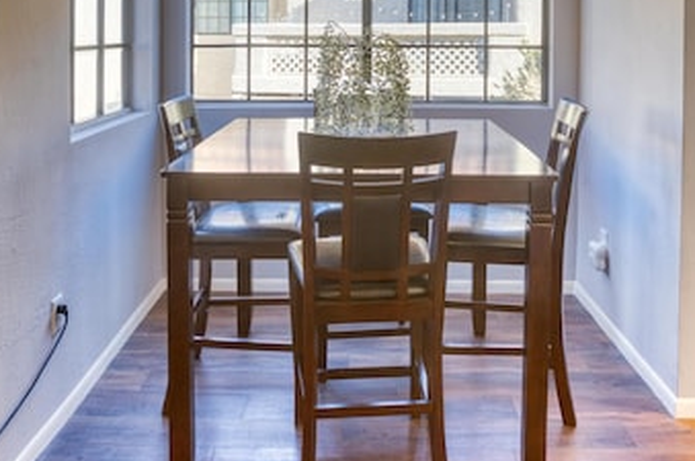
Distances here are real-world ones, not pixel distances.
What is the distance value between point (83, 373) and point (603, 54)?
2534 mm

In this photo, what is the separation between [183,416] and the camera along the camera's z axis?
2.59m

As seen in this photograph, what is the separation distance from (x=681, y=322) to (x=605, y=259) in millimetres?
990

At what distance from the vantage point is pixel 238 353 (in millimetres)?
3780

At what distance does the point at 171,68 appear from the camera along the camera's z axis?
4.61 m

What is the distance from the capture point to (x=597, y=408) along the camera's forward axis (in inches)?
126

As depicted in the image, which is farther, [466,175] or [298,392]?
[298,392]

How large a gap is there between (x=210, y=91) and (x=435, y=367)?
2.70 meters

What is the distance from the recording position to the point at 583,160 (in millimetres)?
4548

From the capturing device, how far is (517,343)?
3855mm

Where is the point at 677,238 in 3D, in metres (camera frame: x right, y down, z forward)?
(1.10, 0.03, 3.09)

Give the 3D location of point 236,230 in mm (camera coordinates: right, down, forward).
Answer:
(-369, -2, 3162)

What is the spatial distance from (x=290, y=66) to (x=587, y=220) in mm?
1675

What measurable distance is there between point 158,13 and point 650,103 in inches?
94.3

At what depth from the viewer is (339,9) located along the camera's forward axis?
15.5ft

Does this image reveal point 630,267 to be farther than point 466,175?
Yes

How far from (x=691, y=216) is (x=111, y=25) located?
2.48 meters

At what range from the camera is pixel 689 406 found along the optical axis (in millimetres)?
3109

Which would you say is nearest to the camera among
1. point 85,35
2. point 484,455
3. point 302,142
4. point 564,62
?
point 302,142

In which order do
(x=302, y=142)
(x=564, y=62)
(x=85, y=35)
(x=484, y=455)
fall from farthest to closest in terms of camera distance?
(x=564, y=62) → (x=85, y=35) → (x=484, y=455) → (x=302, y=142)

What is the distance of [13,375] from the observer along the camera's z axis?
261cm

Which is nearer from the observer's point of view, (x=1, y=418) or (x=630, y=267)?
(x=1, y=418)

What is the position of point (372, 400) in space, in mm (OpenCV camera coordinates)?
(86, 578, 3256)
